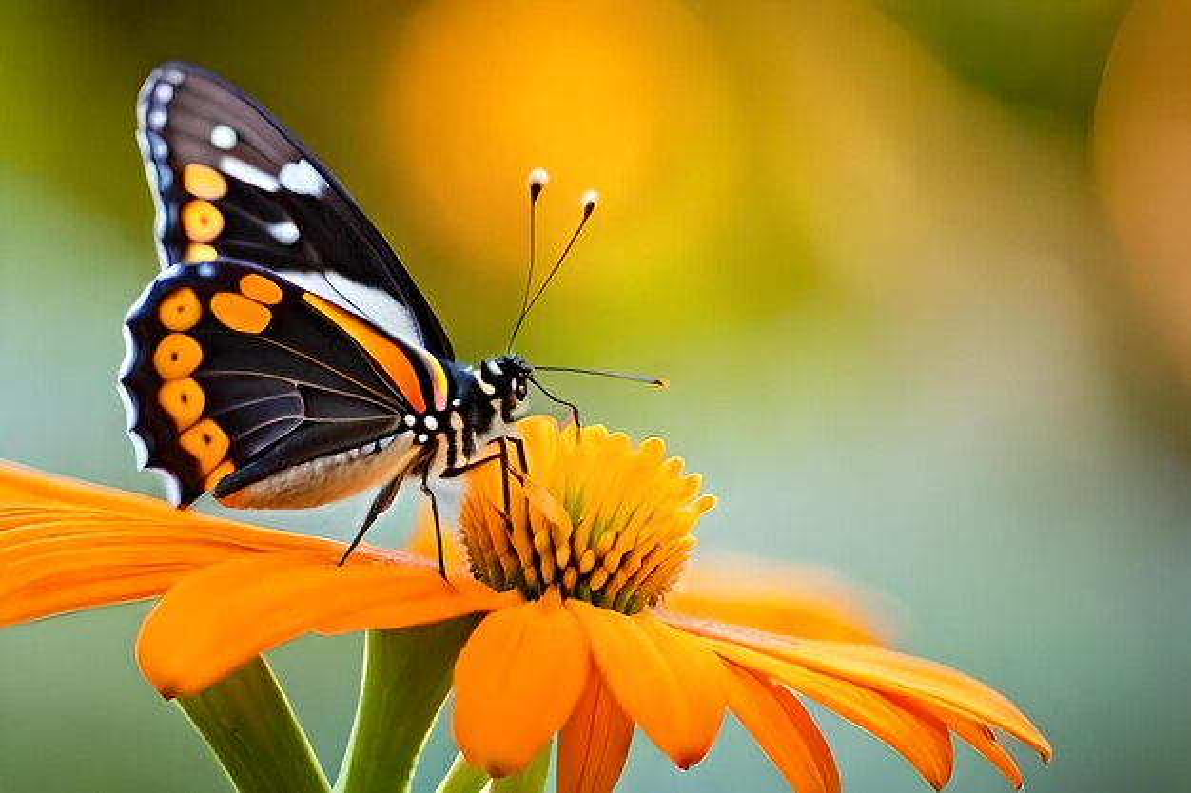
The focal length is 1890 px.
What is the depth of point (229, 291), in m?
0.148
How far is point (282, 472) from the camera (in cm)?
15.2
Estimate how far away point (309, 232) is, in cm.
16.4
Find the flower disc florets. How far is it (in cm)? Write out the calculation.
Position in the image: (583, 518)
Edges: (461, 512), (697, 520)
Apparent size = √((697 − 461)² + (520 − 512)²) = 236 px
True size ≈ 1.9 cm
Distance = focal length × true size ÷ apparent size = 1890 × 1.9 ÷ 236 = 15.2 cm
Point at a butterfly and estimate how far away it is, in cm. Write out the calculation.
Position in the image: (288, 326)
Edges: (139, 97), (440, 565)
Apparent size = √((440 − 139)² + (565 − 97)²) = 556 px
True size ≈ 4.6 cm
Distance = focal length × true size ÷ apparent size = 1890 × 4.6 ÷ 556 = 15.6 cm
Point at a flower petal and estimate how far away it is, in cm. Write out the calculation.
Position in the image: (887, 677)
Edges: (670, 620), (1047, 742)
Apparent size = √((1047 − 670)² + (742 − 620)²) = 396 px
True size ≈ 3.0 cm
Distance = focal length × true size ÷ apparent size = 1890 × 3.0 ÷ 396 = 14.3 cm
